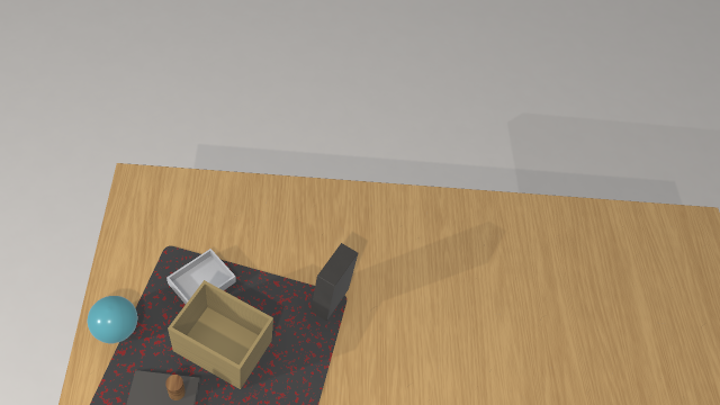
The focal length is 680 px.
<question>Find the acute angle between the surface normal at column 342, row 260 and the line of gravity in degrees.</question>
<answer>about 1°</answer>
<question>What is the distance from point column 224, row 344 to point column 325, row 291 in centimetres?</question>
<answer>about 18.0 cm</answer>
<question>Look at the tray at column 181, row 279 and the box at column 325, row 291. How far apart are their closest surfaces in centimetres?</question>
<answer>about 13.2 cm</answer>
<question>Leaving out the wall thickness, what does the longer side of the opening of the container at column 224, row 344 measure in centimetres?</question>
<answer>about 11.1 cm</answer>
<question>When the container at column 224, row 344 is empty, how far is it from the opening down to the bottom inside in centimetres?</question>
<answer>about 8.2 cm</answer>
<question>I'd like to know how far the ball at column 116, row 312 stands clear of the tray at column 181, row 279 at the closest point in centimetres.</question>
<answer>about 6.9 cm</answer>
